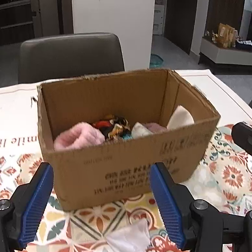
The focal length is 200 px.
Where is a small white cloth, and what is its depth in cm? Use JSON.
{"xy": [130, 247], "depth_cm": 22.5}
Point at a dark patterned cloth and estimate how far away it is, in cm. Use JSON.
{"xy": [112, 127], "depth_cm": 34.2}
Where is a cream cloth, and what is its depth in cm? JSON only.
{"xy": [182, 117], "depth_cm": 30.5}
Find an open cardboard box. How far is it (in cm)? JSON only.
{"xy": [127, 170], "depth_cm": 24.5}
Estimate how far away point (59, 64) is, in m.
0.662
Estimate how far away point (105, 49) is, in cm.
67.2
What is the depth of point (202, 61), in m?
2.422
